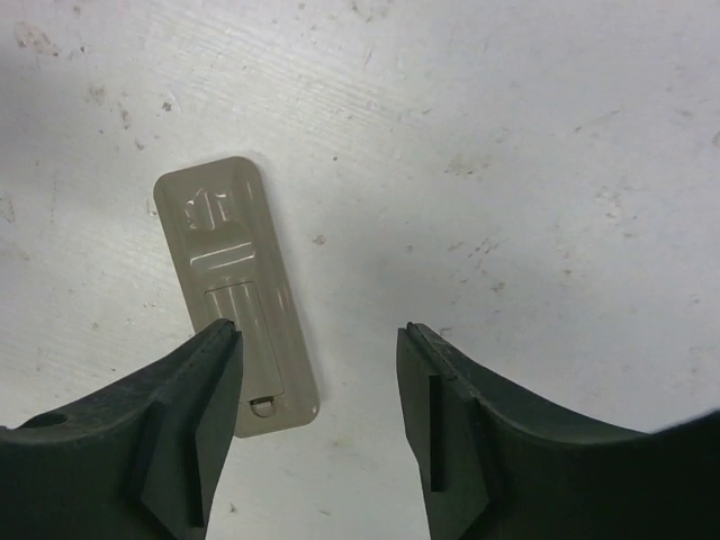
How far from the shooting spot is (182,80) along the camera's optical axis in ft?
0.72

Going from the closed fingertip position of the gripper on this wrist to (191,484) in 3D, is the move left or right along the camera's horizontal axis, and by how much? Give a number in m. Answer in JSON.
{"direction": "left", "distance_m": 0.022}

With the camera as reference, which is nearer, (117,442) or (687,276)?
(117,442)

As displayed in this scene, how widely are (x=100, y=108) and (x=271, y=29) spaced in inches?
3.44

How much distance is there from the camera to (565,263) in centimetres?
24.5

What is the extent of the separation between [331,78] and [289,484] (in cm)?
20.9

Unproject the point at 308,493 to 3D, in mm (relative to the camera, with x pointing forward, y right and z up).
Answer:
(263, -28, -121)

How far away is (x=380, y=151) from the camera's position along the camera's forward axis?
0.23m

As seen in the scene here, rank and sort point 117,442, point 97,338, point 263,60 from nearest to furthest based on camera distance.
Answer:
point 117,442
point 263,60
point 97,338

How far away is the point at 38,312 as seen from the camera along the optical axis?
9.30 inches

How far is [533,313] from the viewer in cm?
24.9

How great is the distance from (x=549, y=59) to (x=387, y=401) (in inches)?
7.12

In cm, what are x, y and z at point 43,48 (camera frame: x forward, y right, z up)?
(21.2, -14.5, 10.1)

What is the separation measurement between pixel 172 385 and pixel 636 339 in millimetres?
240

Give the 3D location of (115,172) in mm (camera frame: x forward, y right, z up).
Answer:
(225, -117, 46)

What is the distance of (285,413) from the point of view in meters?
0.23

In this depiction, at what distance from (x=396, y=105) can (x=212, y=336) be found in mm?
149

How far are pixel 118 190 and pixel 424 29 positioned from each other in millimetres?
161

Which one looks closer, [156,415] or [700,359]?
[156,415]

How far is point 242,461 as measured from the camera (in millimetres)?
258

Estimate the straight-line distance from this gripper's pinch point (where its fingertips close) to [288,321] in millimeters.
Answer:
81

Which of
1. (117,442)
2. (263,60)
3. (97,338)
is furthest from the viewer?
(97,338)

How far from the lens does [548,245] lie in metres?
0.24

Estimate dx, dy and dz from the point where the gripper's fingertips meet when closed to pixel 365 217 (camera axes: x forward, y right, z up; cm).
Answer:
(8.7, 1.5, 4.3)

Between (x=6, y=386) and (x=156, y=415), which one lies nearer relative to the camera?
(x=156, y=415)

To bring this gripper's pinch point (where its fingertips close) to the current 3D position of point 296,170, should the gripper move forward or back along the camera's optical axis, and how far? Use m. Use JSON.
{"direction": "forward", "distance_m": 0.081}

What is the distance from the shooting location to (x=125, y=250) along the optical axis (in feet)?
0.76
